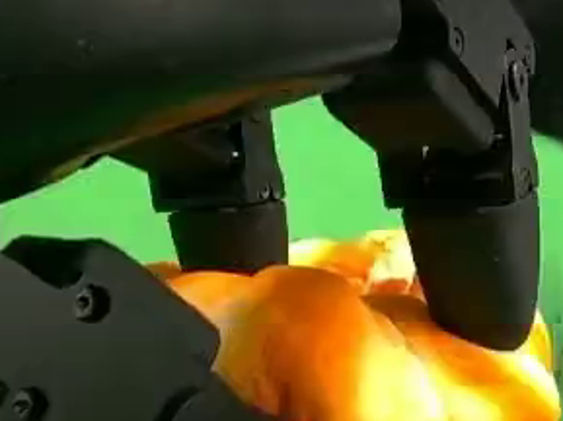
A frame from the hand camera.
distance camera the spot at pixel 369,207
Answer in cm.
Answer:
32.4
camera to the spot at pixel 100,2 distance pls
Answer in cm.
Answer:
6.6
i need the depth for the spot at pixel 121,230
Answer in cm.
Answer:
25.3
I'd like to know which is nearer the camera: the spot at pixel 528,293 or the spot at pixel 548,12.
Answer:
spot at pixel 528,293
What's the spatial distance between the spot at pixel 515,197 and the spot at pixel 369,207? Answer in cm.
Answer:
19.8
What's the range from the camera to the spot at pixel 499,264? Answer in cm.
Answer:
13.0
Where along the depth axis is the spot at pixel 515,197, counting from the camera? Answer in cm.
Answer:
12.6
